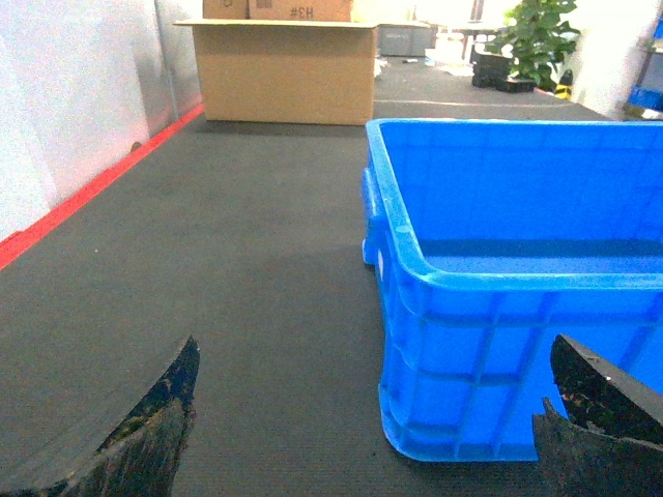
viewer distance to point (436, 163): 50 cm
point (518, 130) distance from point (436, 163): 10 cm
lens-to-point (71, 161) distance: 74 cm
point (176, 57) vs point (13, 242) nearer camera: point (13, 242)
more remote of point (518, 130) and point (157, 22): point (157, 22)
distance camera to point (39, 240): 58 cm
point (13, 242) → point (157, 22) length: 71 cm
